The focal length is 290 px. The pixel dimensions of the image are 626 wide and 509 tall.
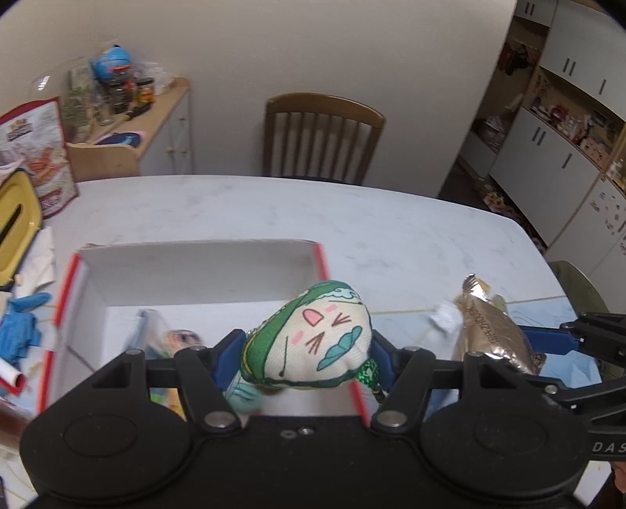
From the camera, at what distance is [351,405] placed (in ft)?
0.717

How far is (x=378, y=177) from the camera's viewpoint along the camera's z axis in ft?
4.398

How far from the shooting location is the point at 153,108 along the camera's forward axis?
689 mm

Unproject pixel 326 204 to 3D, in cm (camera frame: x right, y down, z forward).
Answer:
(3.6, -11.7, 53.5)

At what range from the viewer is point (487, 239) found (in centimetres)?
57.6

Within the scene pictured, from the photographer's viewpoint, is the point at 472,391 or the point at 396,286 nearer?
the point at 472,391

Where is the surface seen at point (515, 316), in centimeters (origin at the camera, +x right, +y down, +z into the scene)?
(39.0, 9.2, 43.8)

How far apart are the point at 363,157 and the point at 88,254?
3.413ft

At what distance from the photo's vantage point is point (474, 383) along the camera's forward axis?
0.068 metres

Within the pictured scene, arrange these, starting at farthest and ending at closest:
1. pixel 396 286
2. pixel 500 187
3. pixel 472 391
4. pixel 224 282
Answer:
pixel 500 187 > pixel 396 286 > pixel 224 282 > pixel 472 391

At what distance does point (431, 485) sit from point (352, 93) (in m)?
1.220

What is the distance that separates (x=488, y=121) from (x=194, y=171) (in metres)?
2.718

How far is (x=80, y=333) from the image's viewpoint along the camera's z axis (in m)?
0.235

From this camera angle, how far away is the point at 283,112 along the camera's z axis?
956 millimetres

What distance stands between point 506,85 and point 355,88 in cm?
214.4

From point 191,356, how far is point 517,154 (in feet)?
9.204

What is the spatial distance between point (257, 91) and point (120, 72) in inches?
20.44

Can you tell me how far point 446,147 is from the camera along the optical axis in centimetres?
123.7

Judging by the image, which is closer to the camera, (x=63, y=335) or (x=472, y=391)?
(x=472, y=391)

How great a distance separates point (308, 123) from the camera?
101.5 centimetres

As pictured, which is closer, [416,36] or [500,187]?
[416,36]

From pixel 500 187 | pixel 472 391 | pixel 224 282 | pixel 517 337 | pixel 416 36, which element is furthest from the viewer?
pixel 500 187

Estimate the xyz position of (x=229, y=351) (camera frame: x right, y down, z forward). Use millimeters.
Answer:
(-34, 37, 123)
